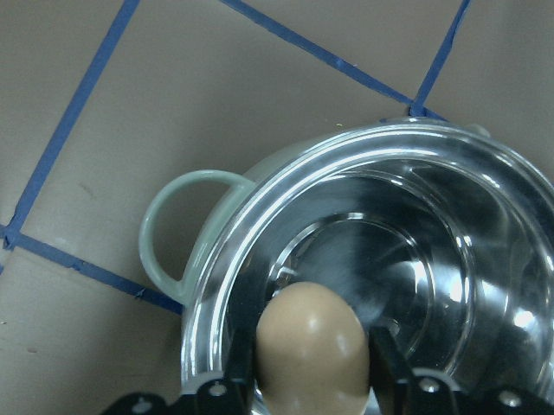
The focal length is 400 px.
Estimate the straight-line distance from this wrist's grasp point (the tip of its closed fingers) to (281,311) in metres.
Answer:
0.024

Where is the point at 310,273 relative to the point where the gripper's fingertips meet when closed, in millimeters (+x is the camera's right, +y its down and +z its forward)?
(10, -8, 141)

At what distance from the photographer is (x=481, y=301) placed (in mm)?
289

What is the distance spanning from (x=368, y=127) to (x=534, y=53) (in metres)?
0.265

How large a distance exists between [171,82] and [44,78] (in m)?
0.092

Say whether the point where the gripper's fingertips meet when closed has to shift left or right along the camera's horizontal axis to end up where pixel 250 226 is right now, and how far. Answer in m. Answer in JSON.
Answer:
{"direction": "left", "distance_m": 0.027}

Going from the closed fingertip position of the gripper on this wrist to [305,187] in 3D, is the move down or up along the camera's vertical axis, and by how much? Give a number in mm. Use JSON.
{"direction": "up", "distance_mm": 68}

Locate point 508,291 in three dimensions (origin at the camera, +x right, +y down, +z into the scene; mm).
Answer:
(156, 58, 273)

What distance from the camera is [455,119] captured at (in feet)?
1.160

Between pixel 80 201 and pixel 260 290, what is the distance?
0.153 metres

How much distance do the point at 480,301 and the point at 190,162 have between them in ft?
0.792

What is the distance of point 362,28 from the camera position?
336 millimetres

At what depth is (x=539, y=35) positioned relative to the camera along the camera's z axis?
36.4 centimetres

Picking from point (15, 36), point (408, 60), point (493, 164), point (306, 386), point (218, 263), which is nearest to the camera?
point (306, 386)

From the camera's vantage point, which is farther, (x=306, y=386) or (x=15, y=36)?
(x=15, y=36)

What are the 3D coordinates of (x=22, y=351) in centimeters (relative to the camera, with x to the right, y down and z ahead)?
(-19.6, 11.0, 30.2)

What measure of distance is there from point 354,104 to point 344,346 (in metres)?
0.240

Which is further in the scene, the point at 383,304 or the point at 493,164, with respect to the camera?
the point at 383,304

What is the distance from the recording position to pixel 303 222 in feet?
0.957

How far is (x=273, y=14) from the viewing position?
32.3cm

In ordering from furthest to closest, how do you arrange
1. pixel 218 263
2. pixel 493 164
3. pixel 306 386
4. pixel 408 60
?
pixel 408 60 > pixel 493 164 > pixel 218 263 > pixel 306 386

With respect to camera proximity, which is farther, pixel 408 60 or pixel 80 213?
pixel 408 60

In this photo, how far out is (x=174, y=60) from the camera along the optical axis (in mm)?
312

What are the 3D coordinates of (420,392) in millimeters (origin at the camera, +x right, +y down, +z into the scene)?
(38, 51, 109)

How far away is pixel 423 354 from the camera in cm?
30.7

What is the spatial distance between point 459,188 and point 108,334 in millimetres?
279

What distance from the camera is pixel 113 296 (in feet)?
1.024
